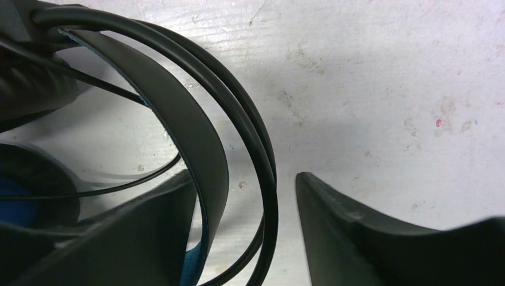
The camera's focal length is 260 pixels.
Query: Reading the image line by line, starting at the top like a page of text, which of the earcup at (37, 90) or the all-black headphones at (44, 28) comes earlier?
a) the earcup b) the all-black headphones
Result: b)
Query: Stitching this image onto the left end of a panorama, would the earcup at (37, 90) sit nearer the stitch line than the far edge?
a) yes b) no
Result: b)
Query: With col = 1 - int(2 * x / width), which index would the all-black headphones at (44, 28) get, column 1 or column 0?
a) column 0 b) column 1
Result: b)
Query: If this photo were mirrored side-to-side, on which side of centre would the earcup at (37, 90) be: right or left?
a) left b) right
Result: b)
